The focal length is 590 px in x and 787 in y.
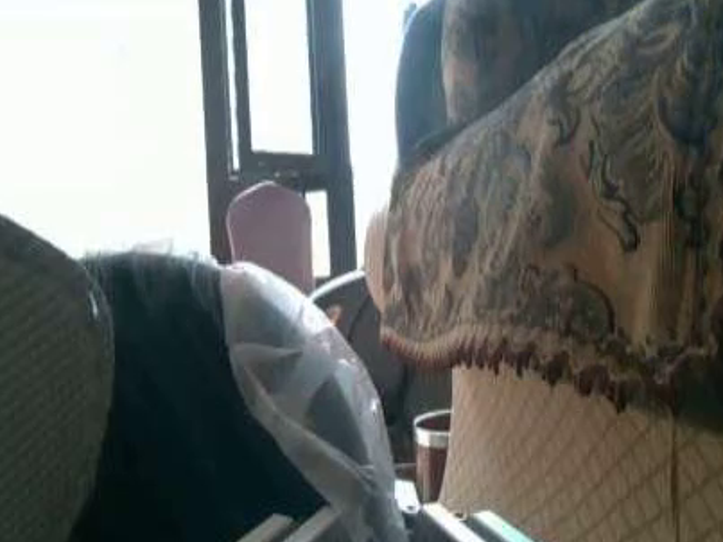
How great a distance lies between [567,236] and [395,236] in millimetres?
441

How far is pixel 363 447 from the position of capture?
198mm

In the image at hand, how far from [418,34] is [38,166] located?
2.261 m

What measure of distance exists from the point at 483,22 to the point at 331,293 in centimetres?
114.4

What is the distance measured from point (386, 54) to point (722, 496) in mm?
2705

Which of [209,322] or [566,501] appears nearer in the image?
[209,322]

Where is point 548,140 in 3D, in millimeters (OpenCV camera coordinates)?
(118, -61, 380)

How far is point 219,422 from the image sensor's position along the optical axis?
0.695 ft

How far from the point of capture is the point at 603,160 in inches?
12.74

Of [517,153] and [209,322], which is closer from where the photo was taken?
[209,322]

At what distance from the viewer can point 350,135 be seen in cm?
302.2

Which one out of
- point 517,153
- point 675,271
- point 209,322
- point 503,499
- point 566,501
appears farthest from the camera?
point 503,499

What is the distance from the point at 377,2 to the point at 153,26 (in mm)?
1145

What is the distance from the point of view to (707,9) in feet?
0.942

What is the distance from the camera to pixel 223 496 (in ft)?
0.692

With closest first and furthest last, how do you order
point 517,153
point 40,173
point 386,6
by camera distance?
1. point 517,153
2. point 40,173
3. point 386,6

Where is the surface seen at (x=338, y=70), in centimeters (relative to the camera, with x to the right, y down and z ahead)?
(-12.6, -75.8, 300.6)

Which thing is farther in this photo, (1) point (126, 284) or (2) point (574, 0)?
(2) point (574, 0)

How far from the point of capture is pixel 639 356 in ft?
0.947

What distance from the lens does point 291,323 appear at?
0.215 metres

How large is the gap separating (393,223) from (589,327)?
48.4 cm

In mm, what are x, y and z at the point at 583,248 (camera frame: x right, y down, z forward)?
(122, -9, 328)

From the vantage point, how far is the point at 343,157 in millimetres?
2993
